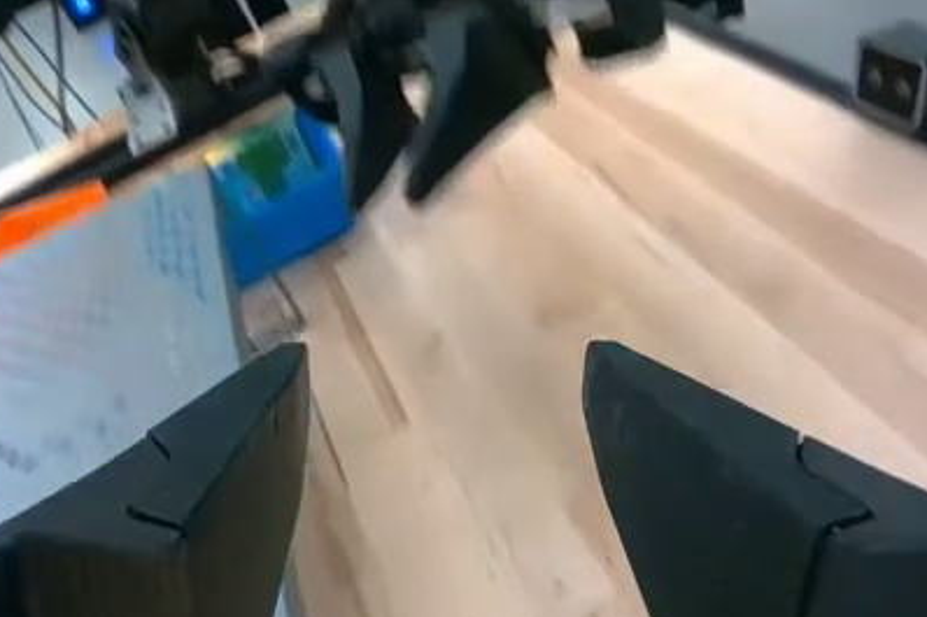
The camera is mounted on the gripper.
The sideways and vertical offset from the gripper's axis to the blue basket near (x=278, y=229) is 83 mm to the left and 117 mm down.
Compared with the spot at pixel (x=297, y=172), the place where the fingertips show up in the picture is lower.
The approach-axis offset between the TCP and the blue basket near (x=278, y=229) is 394 mm.
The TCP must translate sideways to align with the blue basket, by 83 mm to the left.
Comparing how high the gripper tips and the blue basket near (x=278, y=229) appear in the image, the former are lower.
